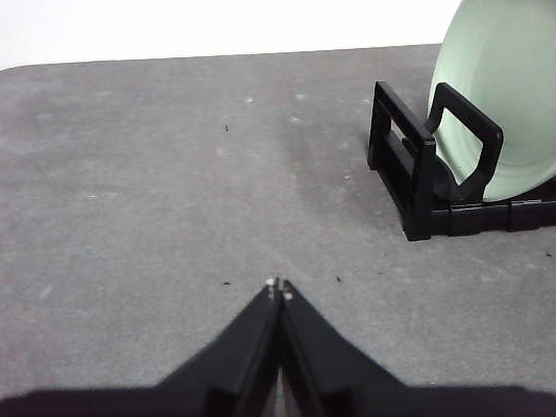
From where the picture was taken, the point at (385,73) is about 63 centimeters away.
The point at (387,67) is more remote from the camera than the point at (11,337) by 37 centimeters.
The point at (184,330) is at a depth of 28 centimeters.
